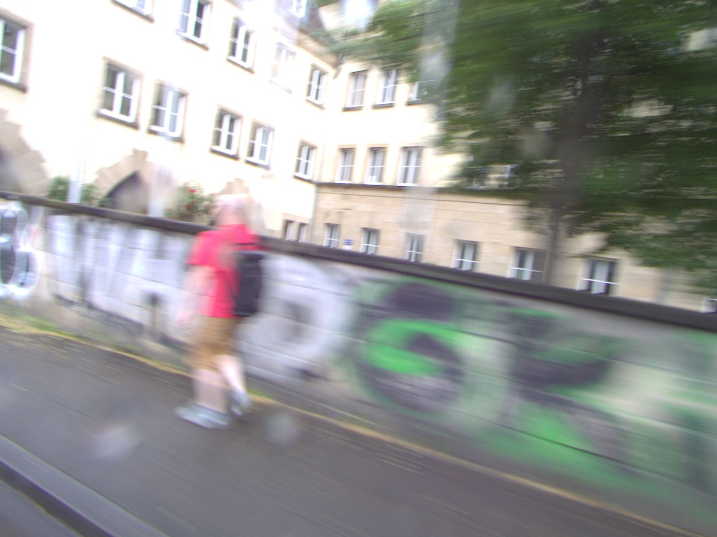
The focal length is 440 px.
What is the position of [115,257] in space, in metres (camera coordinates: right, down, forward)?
(-2.94, -0.13, 5.49)

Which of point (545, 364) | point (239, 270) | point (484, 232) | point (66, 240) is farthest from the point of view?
point (484, 232)

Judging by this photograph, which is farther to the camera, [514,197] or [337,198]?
[337,198]

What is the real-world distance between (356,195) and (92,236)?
1742cm

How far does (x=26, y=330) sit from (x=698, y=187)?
8.02 m

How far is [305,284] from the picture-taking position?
4.05 m

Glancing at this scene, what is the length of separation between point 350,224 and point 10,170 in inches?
529

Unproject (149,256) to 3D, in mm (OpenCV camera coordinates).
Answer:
(-2393, -132, 5184)

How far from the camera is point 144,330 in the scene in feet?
16.8

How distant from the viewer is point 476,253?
18.5 meters

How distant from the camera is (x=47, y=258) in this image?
6.26m

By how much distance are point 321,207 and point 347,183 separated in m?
1.91

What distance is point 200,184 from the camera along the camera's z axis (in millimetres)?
19418

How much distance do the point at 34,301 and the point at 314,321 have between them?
4.79m

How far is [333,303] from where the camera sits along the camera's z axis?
389 centimetres

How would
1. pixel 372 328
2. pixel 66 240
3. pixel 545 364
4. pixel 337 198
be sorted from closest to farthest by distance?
pixel 545 364
pixel 372 328
pixel 66 240
pixel 337 198

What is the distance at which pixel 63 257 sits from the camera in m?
6.07

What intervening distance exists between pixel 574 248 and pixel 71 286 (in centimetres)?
614

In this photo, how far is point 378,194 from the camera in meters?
21.6

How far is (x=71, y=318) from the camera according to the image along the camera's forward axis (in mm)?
5900

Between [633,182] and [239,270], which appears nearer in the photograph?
[239,270]

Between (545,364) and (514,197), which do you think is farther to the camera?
(514,197)

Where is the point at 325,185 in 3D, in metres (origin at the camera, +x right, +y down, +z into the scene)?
(-1.77, -4.30, 23.90)
